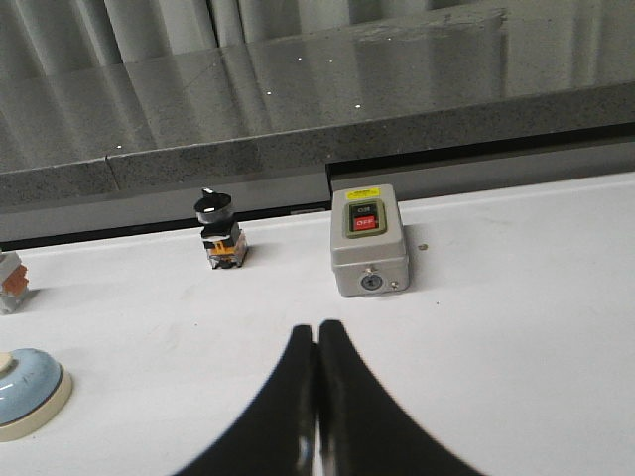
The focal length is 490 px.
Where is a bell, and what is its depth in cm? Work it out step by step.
Position in the image: (29, 391)
Opposite edges: (36, 349), (36, 430)
Span in the image = 430 - 349 = 81 px
Real span ≈ 5.5 cm
Distance = focal length × real span / span in the image = 490 × 5.5 / 81 = 33.3 cm
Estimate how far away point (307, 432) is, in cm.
7.0
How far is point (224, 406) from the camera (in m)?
0.33
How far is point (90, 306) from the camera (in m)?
0.45
